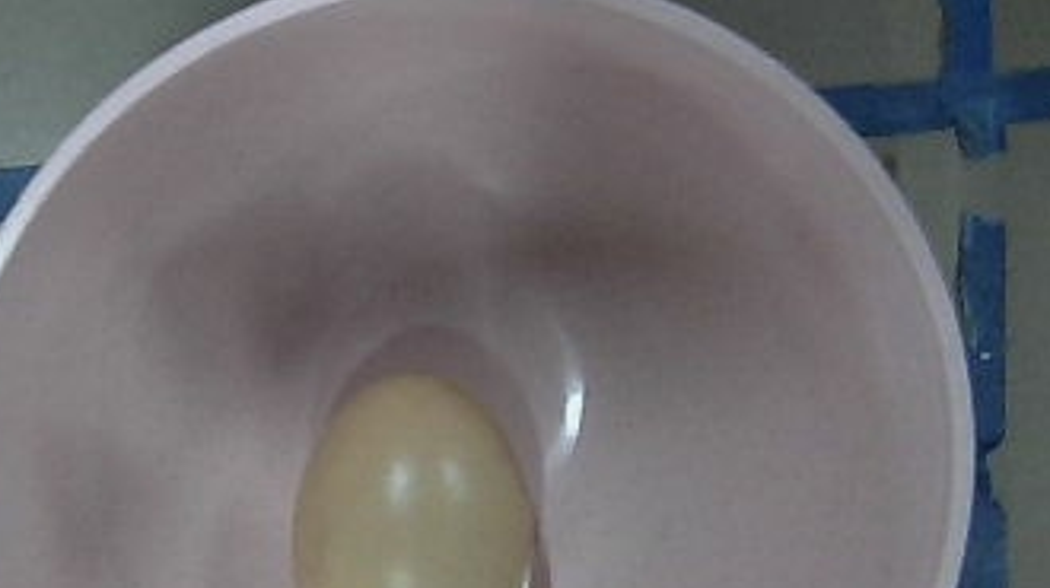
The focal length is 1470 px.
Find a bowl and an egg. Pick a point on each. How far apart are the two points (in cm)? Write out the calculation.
Bowl: pixel (529, 185), depth: about 26.2 cm
Egg: pixel (415, 510), depth: about 24.8 cm
Offset across the image: about 6.0 cm
Depth offset = 26.2 - 24.8 = 1.4 cm
Straight-line distance = sqrt(offset across the image^2 + depth offset^2) = sqrt(6.0^2 + 1.4^2) = 6.2 cm
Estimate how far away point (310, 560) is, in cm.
25.4
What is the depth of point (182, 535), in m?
0.271
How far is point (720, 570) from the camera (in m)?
0.261
